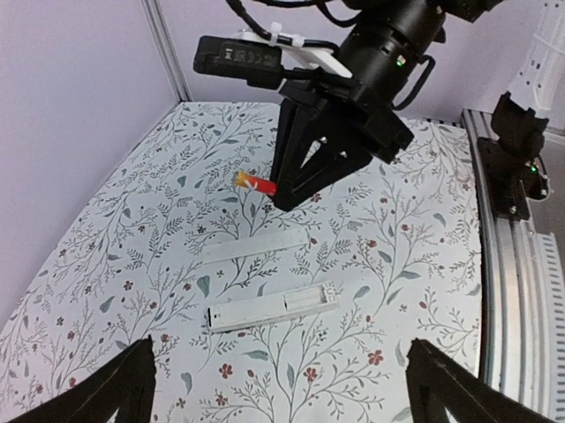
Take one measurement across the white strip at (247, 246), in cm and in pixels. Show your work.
Real size ≈ 15.4 cm
Edges: (201, 255), (307, 235)
Size in pixels = √((307 - 201)² + (255 - 235)²) = 108 px
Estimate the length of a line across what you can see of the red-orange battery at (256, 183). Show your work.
Real size ≈ 3.1 cm
Edges: (235, 177), (276, 190)
Size in pixels = √((276 - 235)² + (190 - 177)²) = 43 px
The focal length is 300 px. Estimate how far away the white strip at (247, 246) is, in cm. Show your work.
Depth = focal length · real size / size in pixels = 300 · 15.4 / 108 = 42.8 cm
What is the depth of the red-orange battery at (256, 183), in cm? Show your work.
Depth = focal length · real size / size in pixels = 300 · 3.1 / 43 = 21.6 cm
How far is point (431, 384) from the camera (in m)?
0.07
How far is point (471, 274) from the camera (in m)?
0.33
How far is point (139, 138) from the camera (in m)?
0.67
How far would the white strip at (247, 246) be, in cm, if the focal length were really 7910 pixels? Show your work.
Depth = focal length · real size / size in pixels = 7910 · 15.4 / 108 = 1127.9 cm
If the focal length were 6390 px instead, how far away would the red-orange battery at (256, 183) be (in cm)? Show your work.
Depth = focal length · real size / size in pixels = 6390 · 3.1 / 43 = 460.7 cm
